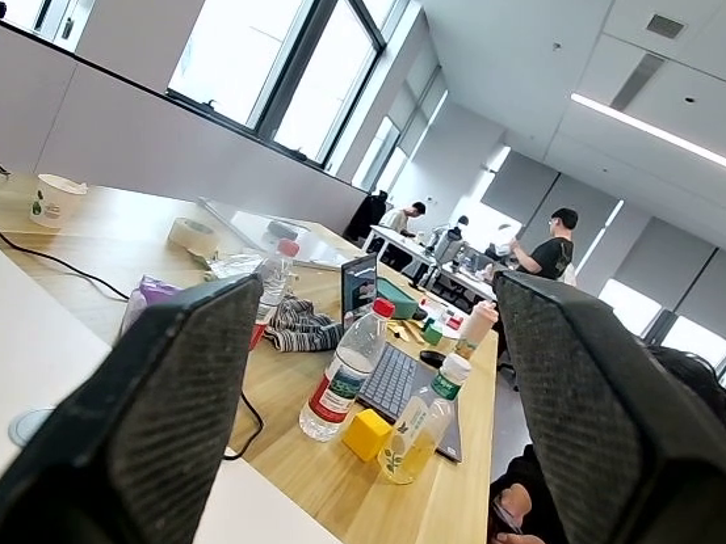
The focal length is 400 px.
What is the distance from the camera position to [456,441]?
780 millimetres

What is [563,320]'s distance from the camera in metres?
0.07

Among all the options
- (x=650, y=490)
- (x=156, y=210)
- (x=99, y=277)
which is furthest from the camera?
(x=156, y=210)

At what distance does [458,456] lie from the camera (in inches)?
28.71

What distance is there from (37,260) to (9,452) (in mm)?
413

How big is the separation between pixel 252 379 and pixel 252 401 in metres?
0.06

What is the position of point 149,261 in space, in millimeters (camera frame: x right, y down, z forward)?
(-445, -22, 842)

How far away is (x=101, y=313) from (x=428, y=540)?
0.56 m

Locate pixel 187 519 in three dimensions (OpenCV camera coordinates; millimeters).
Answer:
(-31, 43, 71)

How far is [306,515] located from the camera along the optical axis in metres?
0.44

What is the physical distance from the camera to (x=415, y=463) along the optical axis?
23.13 inches

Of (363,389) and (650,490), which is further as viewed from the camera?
(363,389)

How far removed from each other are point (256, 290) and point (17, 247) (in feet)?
2.54

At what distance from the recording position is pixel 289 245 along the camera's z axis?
2.066 ft

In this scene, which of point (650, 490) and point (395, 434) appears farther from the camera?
point (395, 434)

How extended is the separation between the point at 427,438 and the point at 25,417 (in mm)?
466

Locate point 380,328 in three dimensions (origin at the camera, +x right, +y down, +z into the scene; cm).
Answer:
(2.5, 8.1, 57.7)

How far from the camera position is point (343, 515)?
48.8cm

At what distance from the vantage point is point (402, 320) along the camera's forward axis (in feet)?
4.59

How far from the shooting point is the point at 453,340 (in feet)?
4.91

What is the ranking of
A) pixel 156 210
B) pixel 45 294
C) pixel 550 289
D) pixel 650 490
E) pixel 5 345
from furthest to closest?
1. pixel 156 210
2. pixel 45 294
3. pixel 5 345
4. pixel 550 289
5. pixel 650 490

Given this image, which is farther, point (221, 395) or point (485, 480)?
point (485, 480)

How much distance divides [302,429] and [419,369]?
0.50 m
